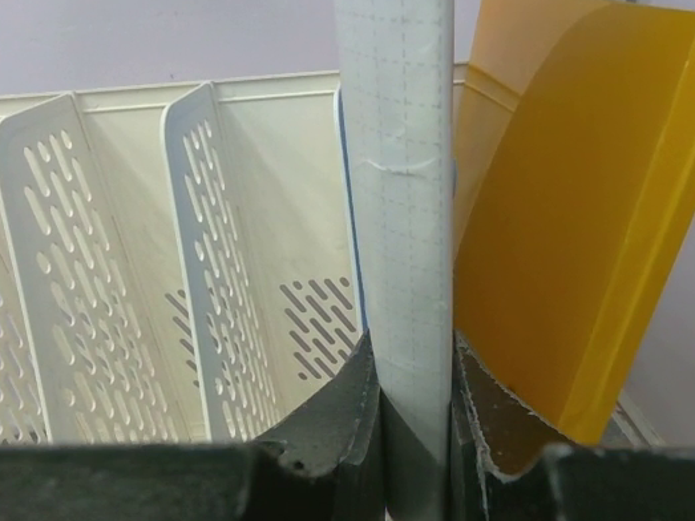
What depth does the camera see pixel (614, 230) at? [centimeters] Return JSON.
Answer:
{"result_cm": 11.7}
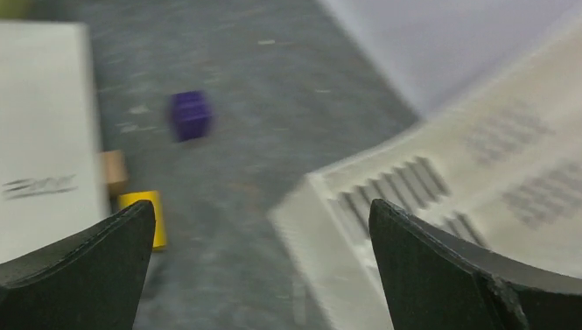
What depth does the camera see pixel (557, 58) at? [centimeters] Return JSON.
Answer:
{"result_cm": 37.2}
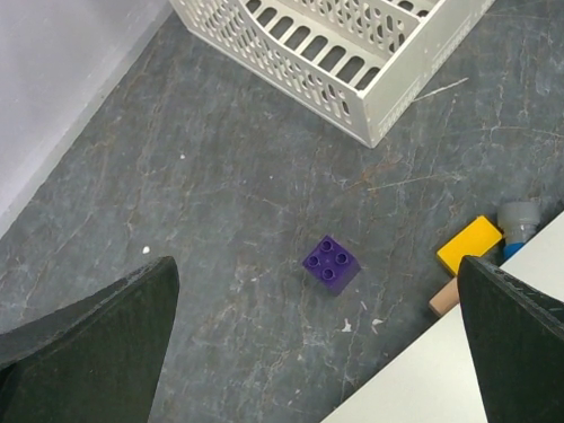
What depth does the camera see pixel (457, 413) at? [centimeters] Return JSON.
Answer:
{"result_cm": 32.3}
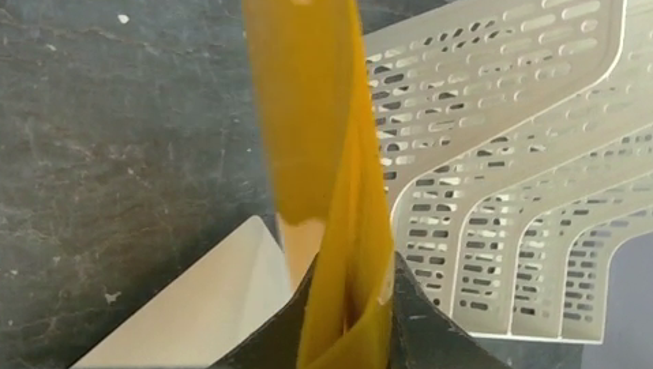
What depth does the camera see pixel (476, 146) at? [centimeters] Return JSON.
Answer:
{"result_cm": 40.0}
